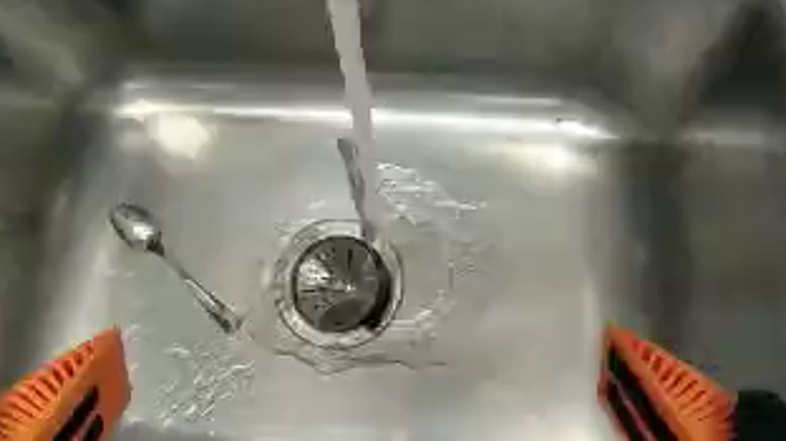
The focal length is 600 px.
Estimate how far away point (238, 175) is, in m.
0.561
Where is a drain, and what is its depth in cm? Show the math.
Position in the image: (338, 286)
Opposite edges: (338, 223), (338, 346)
Span in the image = 346 − 223 = 123 px
True span ≈ 10.8 cm
Distance from the camera = focal length × true span ÷ span in the image = 600 × 10.8 ÷ 123 = 52.7 cm
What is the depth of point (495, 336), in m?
0.500
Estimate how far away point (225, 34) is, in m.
0.503
